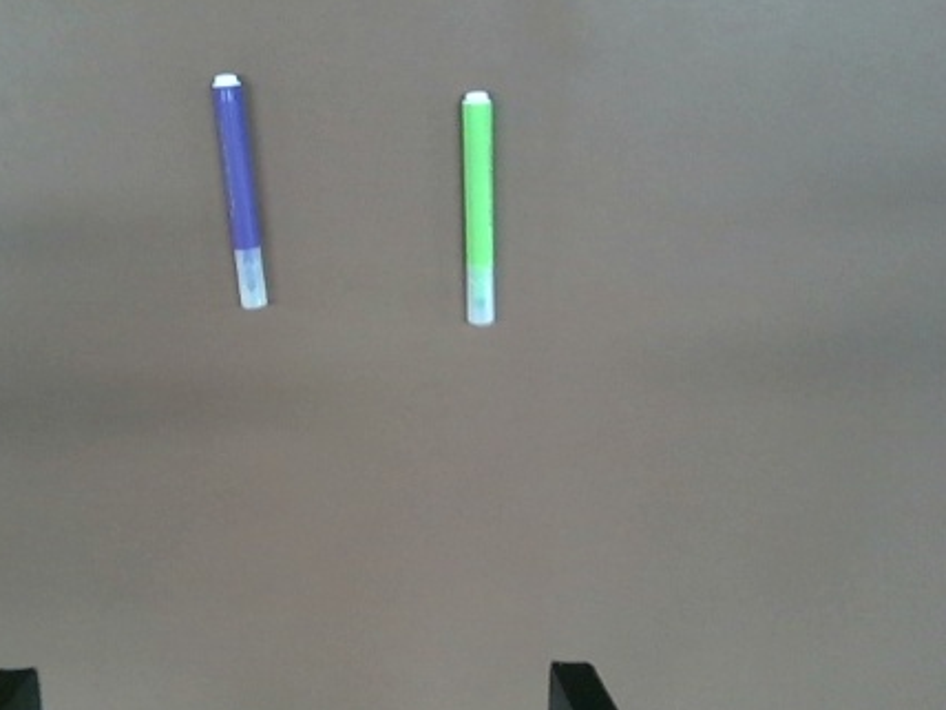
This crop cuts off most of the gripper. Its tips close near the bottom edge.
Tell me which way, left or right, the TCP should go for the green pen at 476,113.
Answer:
right
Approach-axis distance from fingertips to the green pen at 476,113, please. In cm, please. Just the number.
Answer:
32.4
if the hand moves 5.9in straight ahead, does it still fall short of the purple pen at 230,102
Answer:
Yes
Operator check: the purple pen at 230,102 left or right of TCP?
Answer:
left
